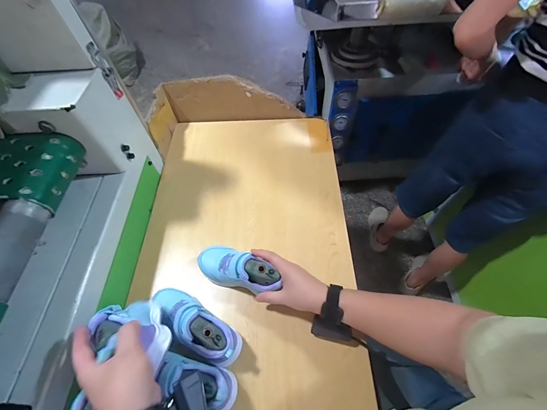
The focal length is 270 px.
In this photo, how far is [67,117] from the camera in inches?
17.53

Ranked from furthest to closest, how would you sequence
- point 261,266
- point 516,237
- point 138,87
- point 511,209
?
point 138,87, point 516,237, point 511,209, point 261,266

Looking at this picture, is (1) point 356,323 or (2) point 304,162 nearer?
(1) point 356,323

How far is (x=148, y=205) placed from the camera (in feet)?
2.161

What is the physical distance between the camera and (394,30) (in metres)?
1.047

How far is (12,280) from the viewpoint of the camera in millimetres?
362

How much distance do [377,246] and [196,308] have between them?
1096 mm

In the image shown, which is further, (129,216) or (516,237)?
(516,237)

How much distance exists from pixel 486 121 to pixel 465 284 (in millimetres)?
728

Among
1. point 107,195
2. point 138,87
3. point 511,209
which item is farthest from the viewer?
point 138,87

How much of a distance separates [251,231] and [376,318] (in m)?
0.318

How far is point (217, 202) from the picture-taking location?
67.2cm

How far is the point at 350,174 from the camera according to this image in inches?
61.05

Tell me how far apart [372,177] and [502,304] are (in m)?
0.800

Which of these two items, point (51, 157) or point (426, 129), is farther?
point (426, 129)

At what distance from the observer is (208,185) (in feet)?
2.278

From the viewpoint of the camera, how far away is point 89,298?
1.469 feet

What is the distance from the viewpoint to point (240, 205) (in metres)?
0.666

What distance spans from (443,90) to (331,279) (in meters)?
0.848

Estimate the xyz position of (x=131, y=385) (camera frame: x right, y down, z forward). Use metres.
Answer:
(-0.153, 0.195, 0.289)

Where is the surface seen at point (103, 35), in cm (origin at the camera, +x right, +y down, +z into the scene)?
(-126.3, -125.9, 198.4)

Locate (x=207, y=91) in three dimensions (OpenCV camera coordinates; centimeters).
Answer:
(-19.2, -33.0, 77.5)

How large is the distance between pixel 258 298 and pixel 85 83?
486 mm
